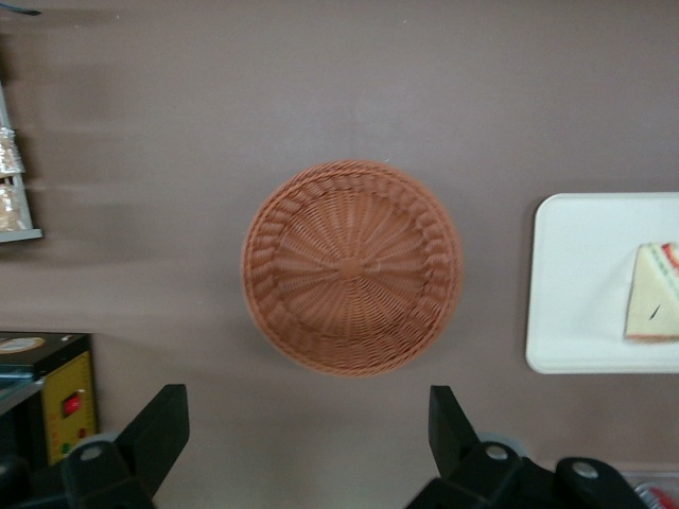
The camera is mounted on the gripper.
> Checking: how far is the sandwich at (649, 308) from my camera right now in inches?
23.6 inches.
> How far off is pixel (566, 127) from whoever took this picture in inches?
22.2 inches.
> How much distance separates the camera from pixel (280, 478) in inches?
25.8 inches.
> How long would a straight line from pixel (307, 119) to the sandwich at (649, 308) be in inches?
22.3 inches.
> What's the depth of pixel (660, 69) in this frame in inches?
21.6 inches.
